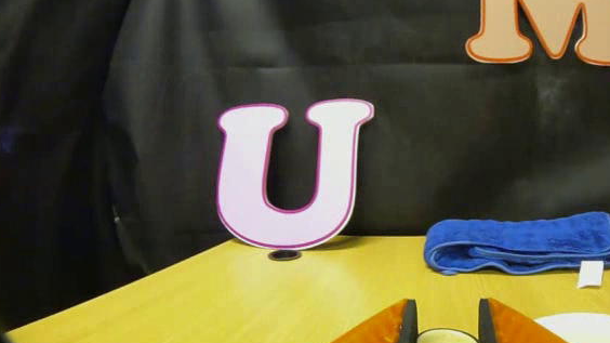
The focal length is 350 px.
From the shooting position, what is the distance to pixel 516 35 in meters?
0.465

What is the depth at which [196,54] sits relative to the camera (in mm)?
702

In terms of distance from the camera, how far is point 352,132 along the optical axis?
2.057 ft

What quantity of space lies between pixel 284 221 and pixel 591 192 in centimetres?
59.1

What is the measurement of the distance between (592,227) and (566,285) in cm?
18.8

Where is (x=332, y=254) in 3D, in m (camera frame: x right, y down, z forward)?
(0.039, 0.156, 0.565)

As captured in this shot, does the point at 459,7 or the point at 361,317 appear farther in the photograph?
the point at 459,7

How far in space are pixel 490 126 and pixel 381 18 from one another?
1.011 feet

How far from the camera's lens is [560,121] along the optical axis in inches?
19.29

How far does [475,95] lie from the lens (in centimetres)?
54.2

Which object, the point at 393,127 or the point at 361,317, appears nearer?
the point at 361,317

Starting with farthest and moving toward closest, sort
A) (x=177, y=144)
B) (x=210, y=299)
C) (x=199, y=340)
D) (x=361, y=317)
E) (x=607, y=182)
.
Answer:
(x=177, y=144), (x=607, y=182), (x=210, y=299), (x=361, y=317), (x=199, y=340)

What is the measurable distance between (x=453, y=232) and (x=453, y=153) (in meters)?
0.184

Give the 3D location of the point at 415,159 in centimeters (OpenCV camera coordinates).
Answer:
(20.3, -2.4, 61.0)

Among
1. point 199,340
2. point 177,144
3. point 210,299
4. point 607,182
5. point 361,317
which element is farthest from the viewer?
point 177,144

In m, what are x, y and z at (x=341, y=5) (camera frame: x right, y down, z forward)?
(0.045, -0.357, 0.602)

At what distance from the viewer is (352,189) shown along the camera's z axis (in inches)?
23.58

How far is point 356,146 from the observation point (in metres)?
0.622

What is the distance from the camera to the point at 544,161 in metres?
0.524

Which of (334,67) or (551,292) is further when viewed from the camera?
(334,67)

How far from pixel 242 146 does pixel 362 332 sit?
1.959 feet

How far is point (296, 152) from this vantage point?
2.265 ft

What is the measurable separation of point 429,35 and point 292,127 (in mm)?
329
